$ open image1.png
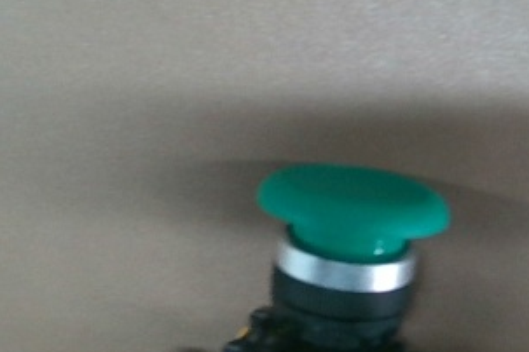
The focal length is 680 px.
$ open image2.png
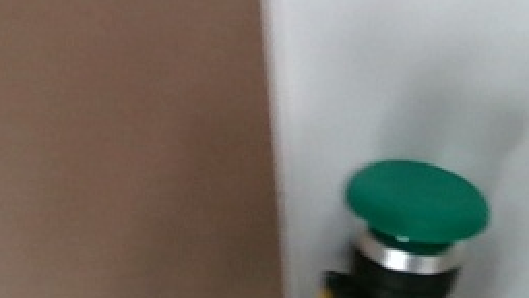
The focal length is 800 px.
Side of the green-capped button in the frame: right.
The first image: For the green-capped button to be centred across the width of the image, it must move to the left.
